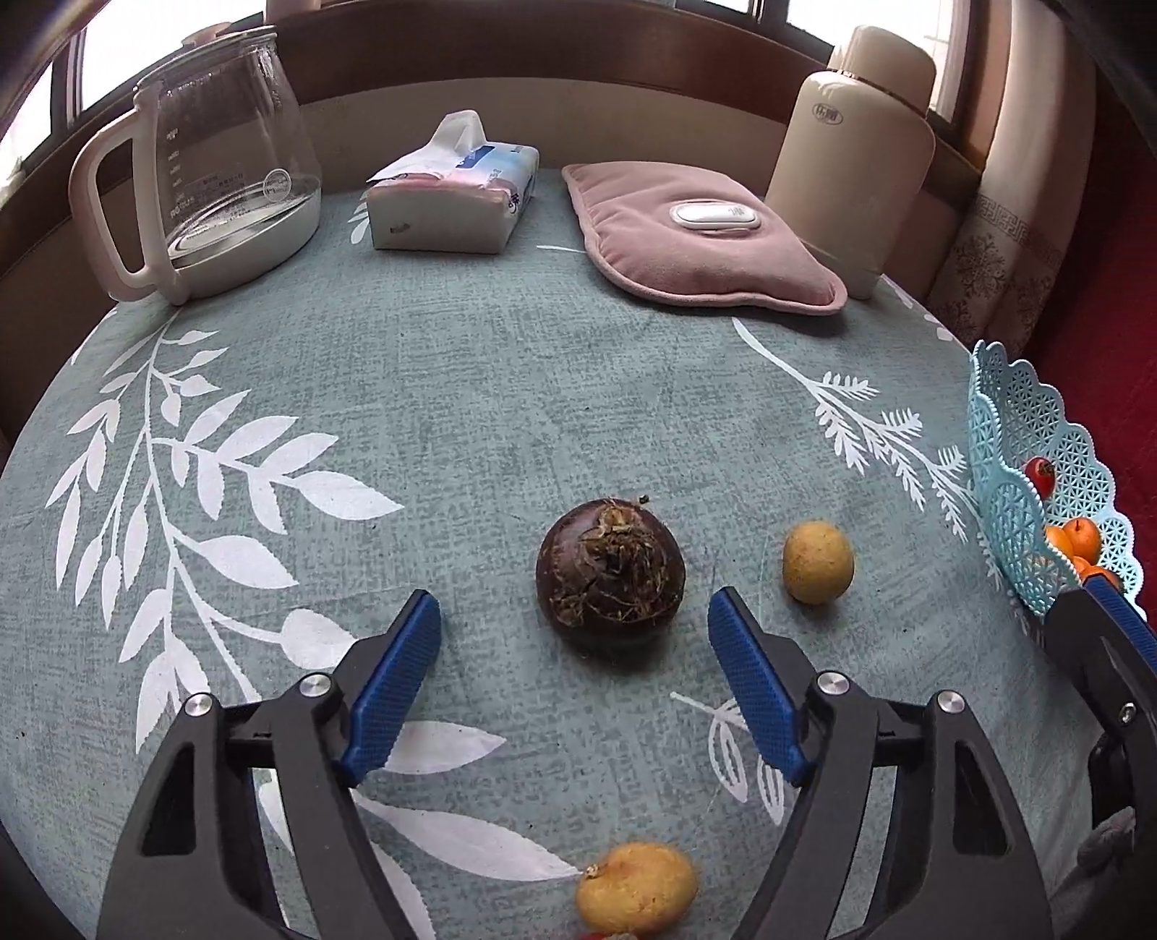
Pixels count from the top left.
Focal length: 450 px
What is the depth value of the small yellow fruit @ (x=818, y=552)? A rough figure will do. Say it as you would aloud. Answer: Twelve centimetres.
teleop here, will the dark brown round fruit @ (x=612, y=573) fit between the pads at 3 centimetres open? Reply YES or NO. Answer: NO.
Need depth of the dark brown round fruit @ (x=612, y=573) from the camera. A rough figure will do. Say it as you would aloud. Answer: Eleven centimetres.
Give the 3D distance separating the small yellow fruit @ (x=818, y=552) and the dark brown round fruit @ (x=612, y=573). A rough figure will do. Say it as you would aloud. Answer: Seven centimetres.
